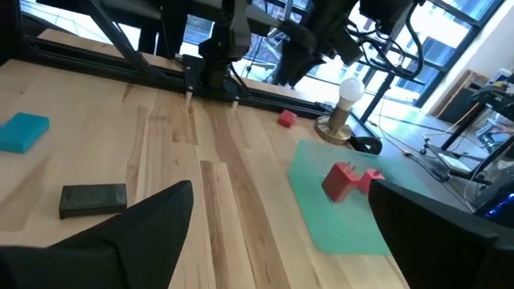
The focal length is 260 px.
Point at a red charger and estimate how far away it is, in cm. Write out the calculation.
Location: (373, 172)
Edge pixels: (360, 188), (380, 169)
Size in the image = √((380 − 360)² + (188 − 169)²) = 28 px
True size ≈ 5.5 cm
Depth = focal length × true size ÷ size in the image = 260 × 5.5 ÷ 28 = 51.1 cm
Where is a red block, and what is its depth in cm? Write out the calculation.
Location: (340, 183)
Edge pixels: (329, 172), (350, 191)
Size in the image = √((350 − 329)² + (191 − 172)²) = 28 px
True size ≈ 4.8 cm
Depth = focal length × true size ÷ size in the image = 260 × 4.8 ÷ 28 = 44.6 cm
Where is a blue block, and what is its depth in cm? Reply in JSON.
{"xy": [26, 127], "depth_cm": 32.7}
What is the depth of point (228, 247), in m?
0.315
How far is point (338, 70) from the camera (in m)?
3.432
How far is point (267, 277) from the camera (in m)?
0.302
